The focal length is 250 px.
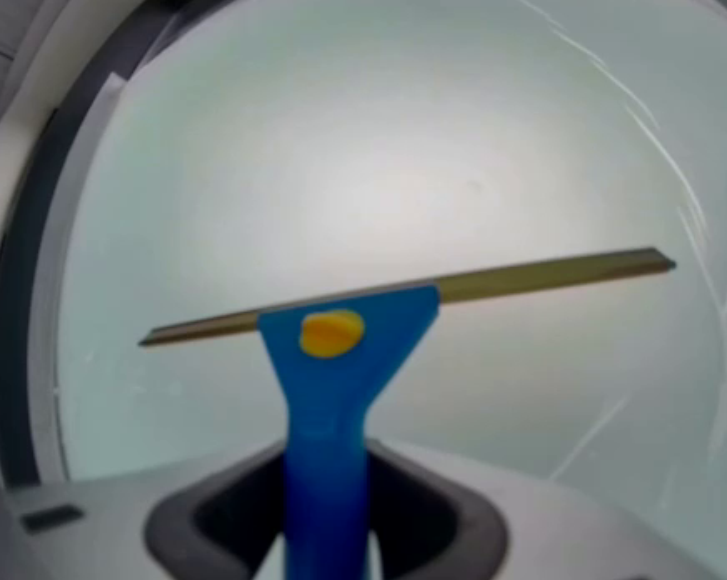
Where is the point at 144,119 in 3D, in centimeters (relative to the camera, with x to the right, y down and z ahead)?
(-32.8, -28.5, 26.9)

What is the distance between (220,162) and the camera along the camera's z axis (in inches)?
7.33

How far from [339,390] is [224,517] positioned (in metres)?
0.059

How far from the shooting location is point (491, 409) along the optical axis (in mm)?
110

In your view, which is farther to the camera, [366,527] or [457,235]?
[457,235]

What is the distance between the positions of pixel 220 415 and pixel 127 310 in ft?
0.527

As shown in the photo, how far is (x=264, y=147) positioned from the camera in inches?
6.94

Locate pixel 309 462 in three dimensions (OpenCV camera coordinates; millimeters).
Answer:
(-18, 61, 75)

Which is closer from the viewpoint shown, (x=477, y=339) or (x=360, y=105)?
(x=477, y=339)

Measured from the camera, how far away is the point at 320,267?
0.144 meters

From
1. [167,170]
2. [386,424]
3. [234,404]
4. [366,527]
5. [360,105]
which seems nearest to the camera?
[366,527]

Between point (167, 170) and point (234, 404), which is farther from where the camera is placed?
point (167, 170)

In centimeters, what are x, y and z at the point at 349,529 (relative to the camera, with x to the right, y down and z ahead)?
(-0.2, 8.3, 6.5)

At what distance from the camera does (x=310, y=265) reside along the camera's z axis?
0.478 ft

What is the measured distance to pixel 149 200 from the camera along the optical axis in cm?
20.8

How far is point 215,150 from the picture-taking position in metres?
0.192

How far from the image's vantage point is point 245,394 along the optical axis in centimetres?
13.8

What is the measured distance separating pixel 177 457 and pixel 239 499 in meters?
0.157

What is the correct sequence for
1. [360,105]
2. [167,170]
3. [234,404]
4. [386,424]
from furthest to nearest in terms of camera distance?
[167,170] → [360,105] → [234,404] → [386,424]

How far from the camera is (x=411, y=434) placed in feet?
0.378

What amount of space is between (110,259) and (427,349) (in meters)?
0.350

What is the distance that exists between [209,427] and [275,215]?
6.16 inches

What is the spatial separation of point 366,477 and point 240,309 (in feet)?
0.409
